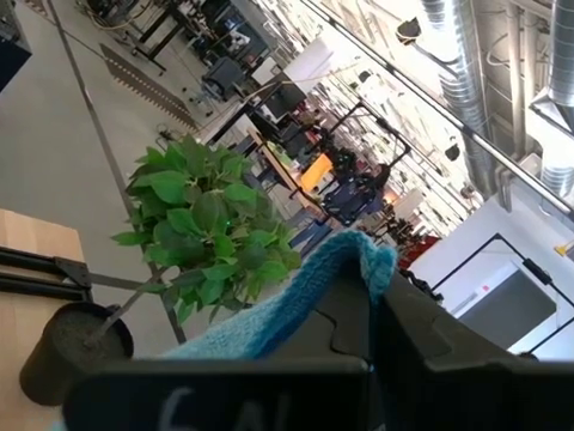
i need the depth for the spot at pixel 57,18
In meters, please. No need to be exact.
That's 4.16 meters.
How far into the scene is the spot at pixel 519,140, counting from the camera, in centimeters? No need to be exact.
I'd say 342 centimeters.
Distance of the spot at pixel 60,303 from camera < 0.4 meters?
no
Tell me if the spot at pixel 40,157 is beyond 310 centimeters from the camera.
no
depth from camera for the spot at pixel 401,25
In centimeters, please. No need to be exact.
I'd say 343 centimeters.
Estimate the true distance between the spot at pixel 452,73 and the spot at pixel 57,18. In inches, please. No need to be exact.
Roughly 157 inches in a straight line.
